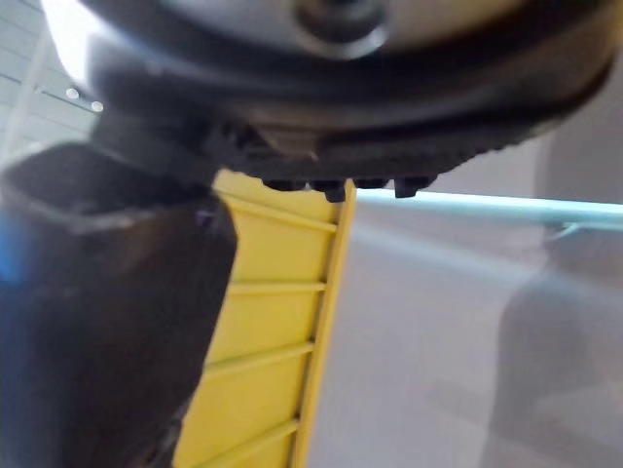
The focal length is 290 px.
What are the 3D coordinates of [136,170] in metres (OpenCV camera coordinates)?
(-0.035, -0.014, 0.057)

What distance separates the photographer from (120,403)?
0.222 ft

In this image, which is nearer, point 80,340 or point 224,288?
point 80,340

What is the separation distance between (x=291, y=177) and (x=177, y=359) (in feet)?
0.195

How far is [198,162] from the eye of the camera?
6.6cm

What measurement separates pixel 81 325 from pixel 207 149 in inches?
1.62

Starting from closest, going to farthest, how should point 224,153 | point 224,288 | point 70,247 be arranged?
point 70,247 < point 224,153 < point 224,288

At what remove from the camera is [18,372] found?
4.9 centimetres

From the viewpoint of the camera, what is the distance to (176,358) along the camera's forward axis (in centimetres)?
8.1

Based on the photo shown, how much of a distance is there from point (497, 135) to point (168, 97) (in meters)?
0.065

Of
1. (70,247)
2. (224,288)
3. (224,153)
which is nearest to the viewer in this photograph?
(70,247)

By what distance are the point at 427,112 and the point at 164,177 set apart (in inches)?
2.12

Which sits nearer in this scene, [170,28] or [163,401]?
[170,28]

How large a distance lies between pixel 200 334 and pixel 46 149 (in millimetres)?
60

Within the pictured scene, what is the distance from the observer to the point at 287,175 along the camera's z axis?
0.269 ft

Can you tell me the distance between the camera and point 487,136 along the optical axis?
62 mm

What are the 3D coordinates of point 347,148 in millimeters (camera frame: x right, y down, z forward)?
(7, -21, 67)

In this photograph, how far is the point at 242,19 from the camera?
0.159 feet

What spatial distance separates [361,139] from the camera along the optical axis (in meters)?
0.064

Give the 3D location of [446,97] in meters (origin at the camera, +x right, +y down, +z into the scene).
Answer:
(0.023, -0.026, 0.054)

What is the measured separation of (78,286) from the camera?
5.0 cm
